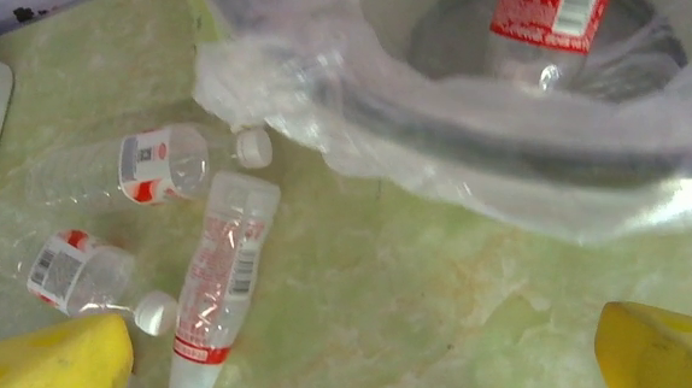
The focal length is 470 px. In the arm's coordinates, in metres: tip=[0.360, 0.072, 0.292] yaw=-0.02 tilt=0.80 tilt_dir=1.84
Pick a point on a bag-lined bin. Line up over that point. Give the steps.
Bag-lined bin: at (326, 87)
Spot straight below the gripper: (471, 309)
Offset right in the image ≈ -0.008 m
Offset up in the image ≈ 0.056 m
Image right, in the arm's axes = (cos(yaw), sin(yaw)) = (cos(-0.02), sin(-0.02)) = (1.000, -0.020)
Image up, in the arm's axes = (-sin(yaw), cos(yaw)) = (0.020, 1.000)
Move = offset right × image right + offset up × image up = -0.008 × (1.000, -0.020) + 0.056 × (0.020, 1.000) = (-0.007, 0.056) m
Target = tip + move = (0.360, 0.072) + (-0.007, 0.056) = (0.353, 0.128) m
Length of the move = √((-0.007)² + 0.056²) = 0.056 m
Lined up already (within 0.02 m)? 0.056 ≥ 0.02, so no
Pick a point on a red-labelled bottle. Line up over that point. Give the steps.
Red-labelled bottle: at (555, 3)
Spot straight below the gripper: (471, 309)
Offset right in the image ≈ 0.069 m
Offset up in the image ≈ 0.150 m
Image right, in the arm's axes = (cos(yaw), sin(yaw)) = (cos(-0.02), sin(-0.02)) = (1.000, -0.020)
Image up, in the arm's axes = (-sin(yaw), cos(yaw)) = (0.020, 1.000)
Move = offset right × image right + offset up × image up = 0.069 × (1.000, -0.020) + 0.150 × (0.020, 1.000) = (0.072, 0.149) m
Target = tip + move = (0.360, 0.072) + (0.072, 0.149) = (0.432, 0.221) m
Length of the move = √(0.072² + 0.149²) = 0.165 m
Lined up already (within 0.02 m)? 0.165 ≥ 0.02, so no
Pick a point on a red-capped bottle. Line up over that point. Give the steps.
Red-capped bottle: at (217, 280)
Spot straight below the gripper: (471, 309)
Offset right in the image ≈ -0.178 m
Offset up in the image ≈ 0.024 m
Image right, in the arm's axes = (cos(yaw), sin(yaw)) = (cos(-0.02), sin(-0.02)) = (1.000, -0.020)
Image up, in the arm's axes = (-sin(yaw), cos(yaw)) = (0.020, 1.000)
Move = offset right × image right + offset up × image up = -0.178 × (1.000, -0.020) + 0.024 × (0.020, 1.000) = (-0.178, 0.028) m
Target = tip + move = (0.360, 0.072) + (-0.178, 0.028) = (0.182, 0.100) m
Length of the move = √((-0.178)² + 0.028²) = 0.180 m
Lined up already (within 0.02 m)? 0.180 ≥ 0.02, so no
